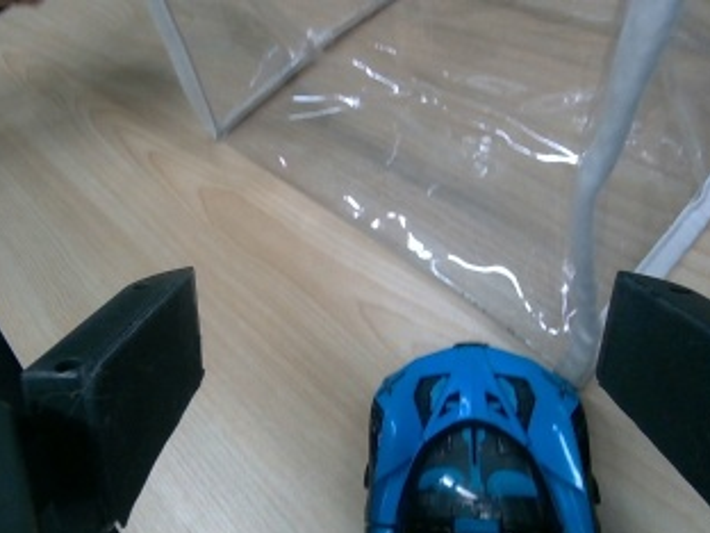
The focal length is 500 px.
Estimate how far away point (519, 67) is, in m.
0.280
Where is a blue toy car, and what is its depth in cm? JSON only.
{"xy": [479, 479], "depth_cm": 14.5}
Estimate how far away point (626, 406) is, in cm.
8.6
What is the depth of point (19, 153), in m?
0.353
